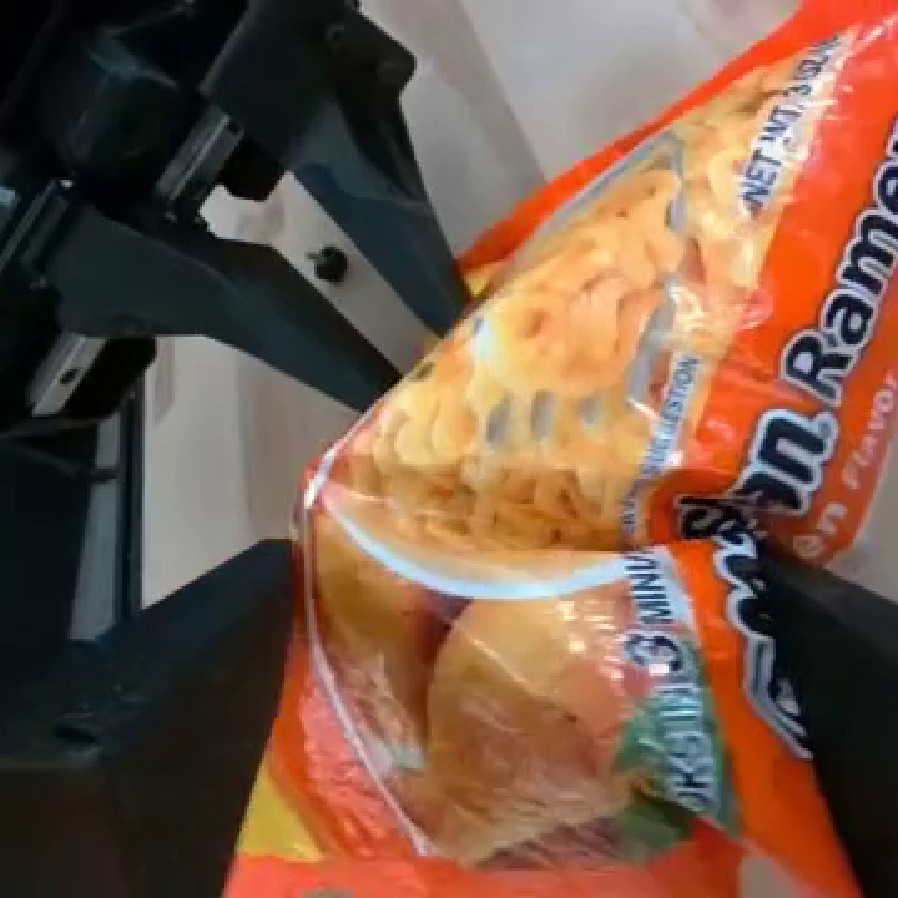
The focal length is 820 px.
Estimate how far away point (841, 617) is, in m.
0.080
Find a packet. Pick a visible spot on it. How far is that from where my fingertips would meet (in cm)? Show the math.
Where the fingertips would meet: at (531, 587), depth ≈ 10.9 cm
Packet: at (540, 739), depth ≈ 9.4 cm
Forward = object depth - fingertip depth = 9.4 - 10.9 = -1.5 cm
Right of the fingertips ≈ 0.0 cm
Down from the fingertips ≈ 1.5 cm
Total distance = √(forward² + right² + down²) = √((-1.5)² + 0.0² + 1.5²) = 2.1 cm
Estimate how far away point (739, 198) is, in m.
0.099
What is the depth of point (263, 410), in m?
0.238
